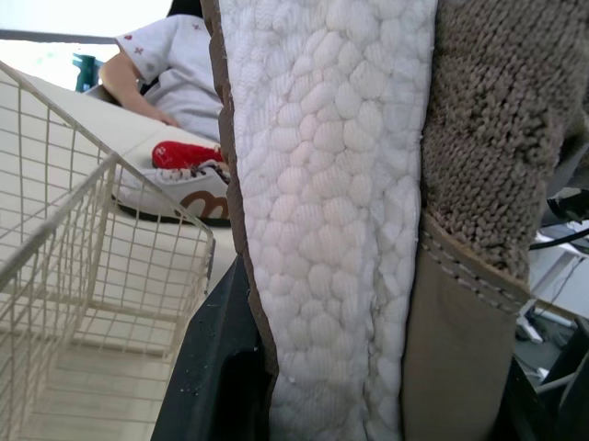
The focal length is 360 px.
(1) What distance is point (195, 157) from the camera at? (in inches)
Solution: 19.8 inches
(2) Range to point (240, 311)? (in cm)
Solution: 6.4 centimetres
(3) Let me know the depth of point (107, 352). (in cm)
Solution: 25.7 centimetres
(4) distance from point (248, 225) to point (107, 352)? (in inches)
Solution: 9.9 inches
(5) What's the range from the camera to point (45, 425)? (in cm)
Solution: 20.6 centimetres
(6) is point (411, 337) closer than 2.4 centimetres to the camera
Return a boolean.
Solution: false
